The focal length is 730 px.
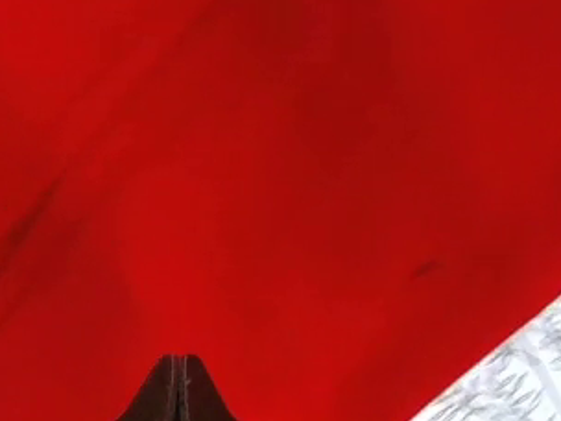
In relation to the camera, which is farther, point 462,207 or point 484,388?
point 484,388

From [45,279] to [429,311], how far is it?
0.098 m

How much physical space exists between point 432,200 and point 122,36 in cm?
8.0

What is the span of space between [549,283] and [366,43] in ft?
0.245

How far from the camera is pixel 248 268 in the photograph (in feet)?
0.588

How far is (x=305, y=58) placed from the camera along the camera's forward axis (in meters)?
0.165

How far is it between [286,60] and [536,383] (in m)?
0.109

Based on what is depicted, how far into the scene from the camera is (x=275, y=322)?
185mm

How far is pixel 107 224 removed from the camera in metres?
0.177

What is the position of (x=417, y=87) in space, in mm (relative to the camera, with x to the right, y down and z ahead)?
(30, -26, 167)

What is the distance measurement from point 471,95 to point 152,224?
0.257 feet

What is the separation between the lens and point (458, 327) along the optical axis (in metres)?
0.187

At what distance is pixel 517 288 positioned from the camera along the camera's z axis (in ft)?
0.605

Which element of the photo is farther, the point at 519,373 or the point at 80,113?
the point at 519,373

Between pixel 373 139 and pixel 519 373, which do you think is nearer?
pixel 373 139

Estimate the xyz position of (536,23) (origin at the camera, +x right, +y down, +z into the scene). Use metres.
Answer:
(0.053, -0.039, 0.165)

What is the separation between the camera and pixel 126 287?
18.2 centimetres

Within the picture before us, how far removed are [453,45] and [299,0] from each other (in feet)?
0.112

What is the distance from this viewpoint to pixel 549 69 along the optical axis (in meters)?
0.168

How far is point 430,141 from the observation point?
0.171 meters

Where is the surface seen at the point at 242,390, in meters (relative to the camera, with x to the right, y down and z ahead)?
(-0.010, 0.048, 0.191)
